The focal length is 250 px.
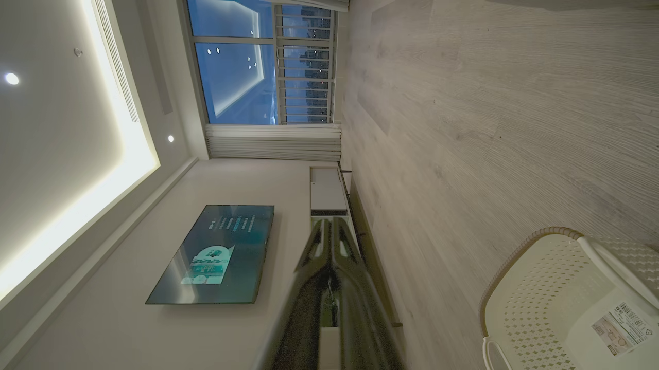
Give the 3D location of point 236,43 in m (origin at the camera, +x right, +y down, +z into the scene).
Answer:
(-1.362, -2.091, 3.751)

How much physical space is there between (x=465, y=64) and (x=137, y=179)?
3.444 m

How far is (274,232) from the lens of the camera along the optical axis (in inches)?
96.54

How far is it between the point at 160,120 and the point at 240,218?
2185 millimetres

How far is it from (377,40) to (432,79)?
1.098 meters

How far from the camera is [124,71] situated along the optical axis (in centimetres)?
290.3

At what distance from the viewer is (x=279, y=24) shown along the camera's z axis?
365.0cm

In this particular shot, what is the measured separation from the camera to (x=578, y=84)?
18.42 inches

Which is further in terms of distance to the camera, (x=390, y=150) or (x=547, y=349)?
(x=390, y=150)

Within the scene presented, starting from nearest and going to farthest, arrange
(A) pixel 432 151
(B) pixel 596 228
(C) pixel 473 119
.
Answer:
(B) pixel 596 228, (C) pixel 473 119, (A) pixel 432 151

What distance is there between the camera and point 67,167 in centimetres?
237.5

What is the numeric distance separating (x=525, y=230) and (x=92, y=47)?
4075 millimetres

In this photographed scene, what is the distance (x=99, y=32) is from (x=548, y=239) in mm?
4096

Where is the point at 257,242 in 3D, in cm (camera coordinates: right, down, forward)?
(-60.9, 49.2, 218.4)

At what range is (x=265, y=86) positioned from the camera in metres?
3.988

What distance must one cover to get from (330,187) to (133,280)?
1775mm

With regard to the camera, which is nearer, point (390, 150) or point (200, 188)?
point (390, 150)

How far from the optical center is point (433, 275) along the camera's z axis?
1.069 meters

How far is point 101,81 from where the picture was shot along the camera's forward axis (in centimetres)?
283.1

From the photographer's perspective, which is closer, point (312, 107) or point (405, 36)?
point (405, 36)

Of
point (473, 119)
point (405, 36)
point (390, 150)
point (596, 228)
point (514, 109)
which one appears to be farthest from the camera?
point (390, 150)

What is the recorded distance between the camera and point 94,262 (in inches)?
82.12

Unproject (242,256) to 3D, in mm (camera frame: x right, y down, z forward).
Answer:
(-689, 566, 2042)
